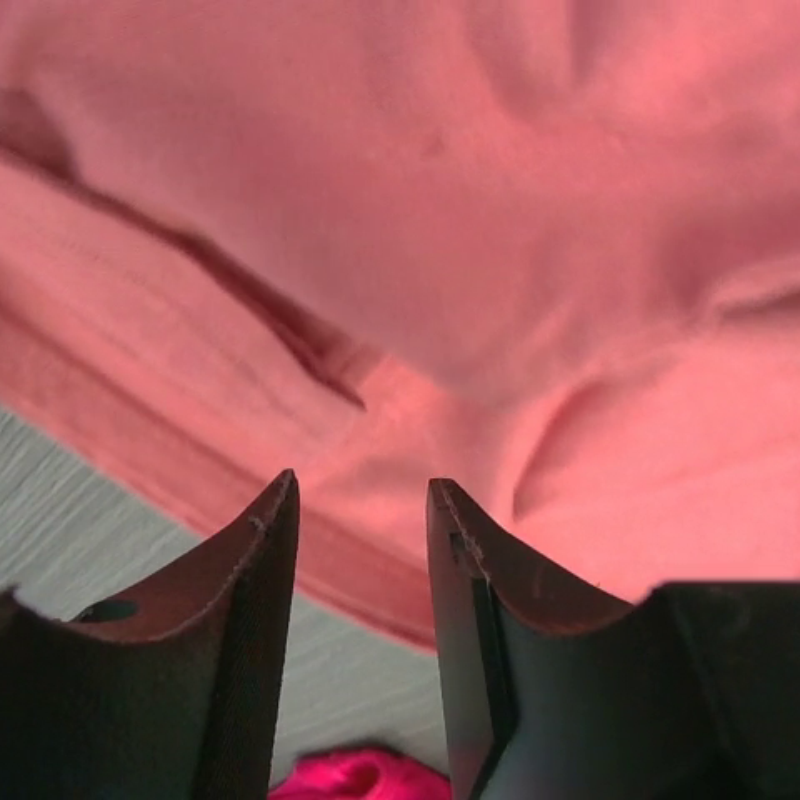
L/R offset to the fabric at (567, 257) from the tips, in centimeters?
4.4 cm to the right
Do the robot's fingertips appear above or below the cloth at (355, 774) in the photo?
above
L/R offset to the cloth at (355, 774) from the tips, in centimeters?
1.0 cm to the left
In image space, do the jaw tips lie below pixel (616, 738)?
no
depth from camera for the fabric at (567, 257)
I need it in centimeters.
14.1 cm
